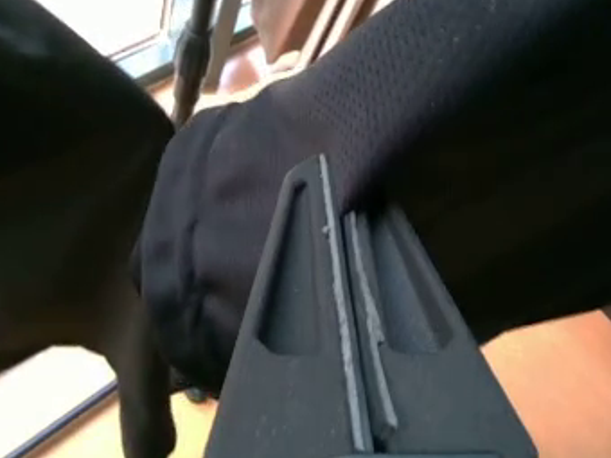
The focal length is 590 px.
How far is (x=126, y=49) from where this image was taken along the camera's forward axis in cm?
141.6

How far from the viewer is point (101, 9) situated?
1.25 m

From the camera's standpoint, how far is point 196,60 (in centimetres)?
49.0

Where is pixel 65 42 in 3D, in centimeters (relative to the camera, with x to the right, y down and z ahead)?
(-8.0, -6.3, 18.9)

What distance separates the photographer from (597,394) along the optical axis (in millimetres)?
1408

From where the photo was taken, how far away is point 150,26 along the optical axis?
4.613 feet

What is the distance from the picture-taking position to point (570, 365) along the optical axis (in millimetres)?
1426

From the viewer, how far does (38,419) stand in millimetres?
1075

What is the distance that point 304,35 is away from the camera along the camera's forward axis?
145.2 cm

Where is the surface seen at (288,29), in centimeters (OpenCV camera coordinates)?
(-4.4, -49.1, 140.7)

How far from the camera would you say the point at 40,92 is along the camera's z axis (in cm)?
19.5
